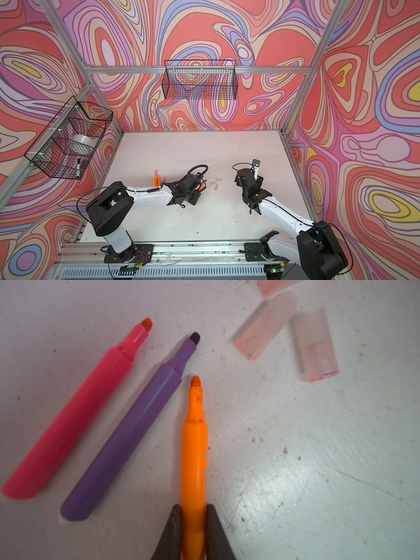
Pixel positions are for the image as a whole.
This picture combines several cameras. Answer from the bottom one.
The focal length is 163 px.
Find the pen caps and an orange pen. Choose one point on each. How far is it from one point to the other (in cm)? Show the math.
Pen caps: pixel (260, 328), depth ≈ 9.5 cm
Orange pen: pixel (194, 441), depth ≈ 8.6 cm
Offset across the image ≈ 7.3 cm
Depth offset = 9.5 - 8.6 = 0.9 cm
Straight-line distance = √(offset across the image² + depth offset²) = √(7.3² + 0.9²) = 7.4 cm
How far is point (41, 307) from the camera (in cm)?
10.5
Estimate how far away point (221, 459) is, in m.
0.100
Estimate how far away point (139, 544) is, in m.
0.098
